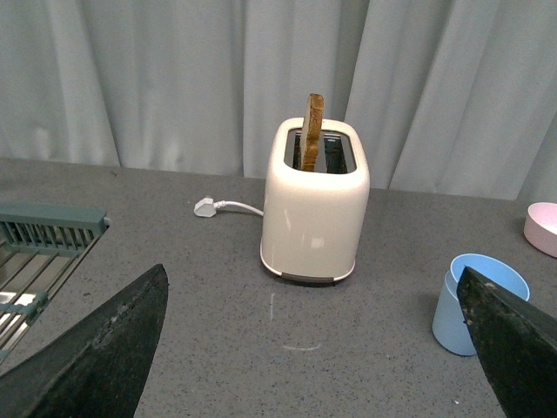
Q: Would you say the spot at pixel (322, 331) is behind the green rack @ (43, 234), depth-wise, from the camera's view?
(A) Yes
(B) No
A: B
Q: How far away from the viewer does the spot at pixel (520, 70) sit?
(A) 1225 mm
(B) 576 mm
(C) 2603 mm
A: B
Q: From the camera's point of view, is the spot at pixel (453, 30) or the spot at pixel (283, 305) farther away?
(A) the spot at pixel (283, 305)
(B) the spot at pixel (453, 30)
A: B
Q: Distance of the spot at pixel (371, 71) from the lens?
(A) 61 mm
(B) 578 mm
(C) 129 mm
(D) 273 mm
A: B
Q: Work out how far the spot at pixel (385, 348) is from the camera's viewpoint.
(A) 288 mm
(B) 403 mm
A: B
